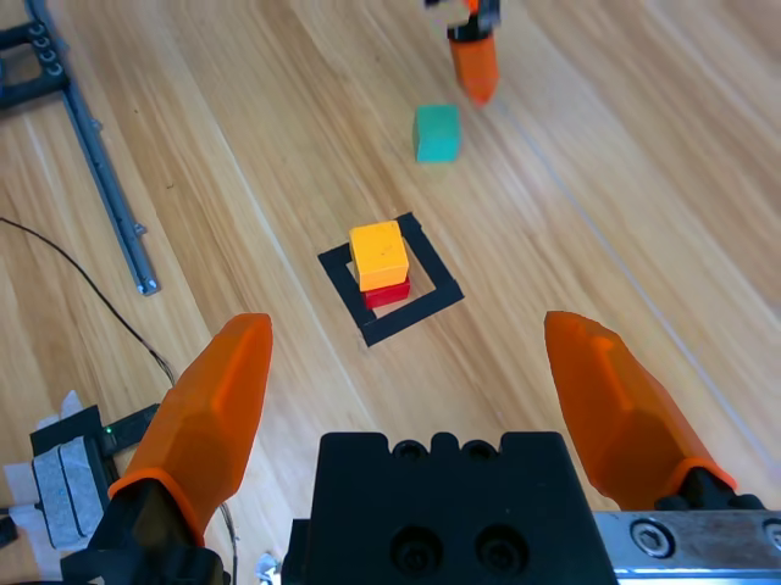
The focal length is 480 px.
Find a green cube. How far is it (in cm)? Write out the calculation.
Location: (437, 133)
Endpoints: (436, 105), (436, 162)
Span in pixels = 162 - 105 = 57 px
Actual span ≈ 5.5 cm
Depth = focal length × actual span / span in pixels = 480 × 5.5 / 57 = 46.3 cm
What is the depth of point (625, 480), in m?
0.10
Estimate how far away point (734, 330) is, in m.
0.45
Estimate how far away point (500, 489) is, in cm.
7.3
